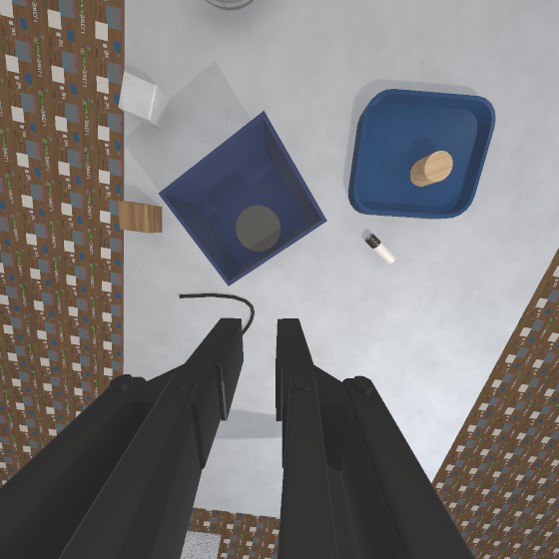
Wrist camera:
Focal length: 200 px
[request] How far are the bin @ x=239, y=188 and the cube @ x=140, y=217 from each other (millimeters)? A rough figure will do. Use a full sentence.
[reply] The segment joining the bin @ x=239, y=188 and the cube @ x=140, y=217 has a length of 129 mm.
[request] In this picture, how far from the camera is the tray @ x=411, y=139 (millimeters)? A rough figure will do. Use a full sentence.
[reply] The tray @ x=411, y=139 has a depth from the camera of 252 mm.
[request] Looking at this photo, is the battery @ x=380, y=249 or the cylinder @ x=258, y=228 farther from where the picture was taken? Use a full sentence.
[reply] Measured from the camera, the farther of the battery @ x=380, y=249 and the cylinder @ x=258, y=228 is the battery.
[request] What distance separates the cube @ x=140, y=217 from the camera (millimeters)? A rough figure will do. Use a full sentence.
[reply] The range from the camera to the cube @ x=140, y=217 is 243 mm.
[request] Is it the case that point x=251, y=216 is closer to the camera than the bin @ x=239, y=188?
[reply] yes
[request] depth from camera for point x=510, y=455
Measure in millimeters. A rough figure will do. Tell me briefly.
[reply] Along the camera's viewing axis, point x=510, y=455 is 1313 mm out.
